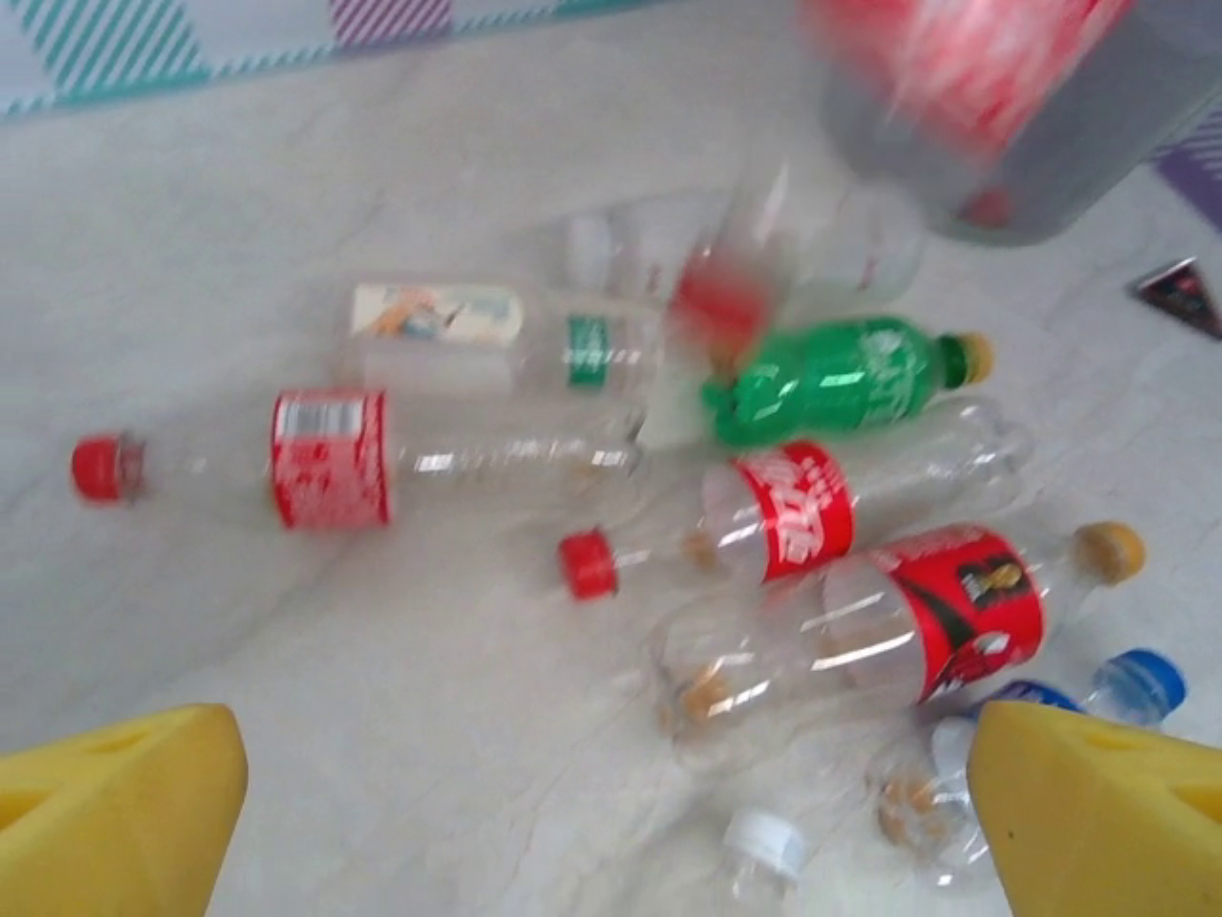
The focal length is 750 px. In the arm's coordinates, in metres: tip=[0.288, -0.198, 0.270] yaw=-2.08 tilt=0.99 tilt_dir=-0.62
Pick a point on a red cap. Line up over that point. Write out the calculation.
Red cap: at (587, 562)
Going straight down, the gripper lands at: (501, 846)
Error right in the picture: about 0.028 m
Error up in the picture: about 0.107 m
Picture right, in the arm's axes = (cos(yaw), sin(yaw)) = (cos(-2.08), sin(-2.08)) = (-0.487, -0.873)
Picture up, in the arm's axes = (-sin(yaw), cos(yaw)) = (0.873, -0.487)
Move = error right * picture right + error up * picture up = 0.028 * (-0.487, -0.873) + 0.107 * (0.873, -0.487) = (0.080, -0.077) m
New position = tip + move = (0.288, -0.198) + (0.080, -0.077) = (0.368, -0.275) m
Length of the move = sqrt(0.080^2 + (-0.077)^2) = 0.111 m
Lined up before the move (within 0.02 m)? 0.111 >= 0.02, so no
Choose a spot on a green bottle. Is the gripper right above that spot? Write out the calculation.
Green bottle: at (854, 373)
Going straight down, the gripper lands at: (501, 846)
Error right in the picture: about 0.160 m
Error up in the picture: about 0.208 m
Picture right, in the arm's axes = (cos(yaw), sin(yaw)) = (cos(-2.08), sin(-2.08)) = (-0.487, -0.873)
Picture up, in the arm's axes = (-sin(yaw), cos(yaw)) = (0.873, -0.487)
Move = error right * picture right + error up * picture up = 0.160 * (-0.487, -0.873) + 0.208 * (0.873, -0.487) = (0.104, -0.241) m
New position = tip + move = (0.288, -0.198) + (0.104, -0.241) = (0.392, -0.439) m
Length of the move = sqrt(0.104^2 + (-0.241)^2) = 0.262 m
Lined up (within 0.02 m)? 0.262 >= 0.02, so no
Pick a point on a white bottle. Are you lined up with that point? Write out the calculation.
White bottle: at (902, 621)
Going straight down, the gripper lands at: (501, 846)
Error right in the picture: about 0.154 m
Error up in the picture: about 0.079 m
Picture right, in the arm's axes = (cos(yaw), sin(yaw)) = (cos(-2.08), sin(-2.08)) = (-0.487, -0.873)
Picture up, in the arm's axes = (-sin(yaw), cos(yaw)) = (0.873, -0.487)
Move = error right * picture right + error up * picture up = 0.154 * (-0.487, -0.873) + 0.079 * (0.873, -0.487) = (-0.006, -0.173) m
New position = tip + move = (0.288, -0.198) + (-0.006, -0.173) = (0.282, -0.371) m
Length of the move = sqrt((-0.006)^2 + (-0.173)^2) = 0.173 m
Lined up (within 0.02 m)? 0.173 >= 0.02, so no
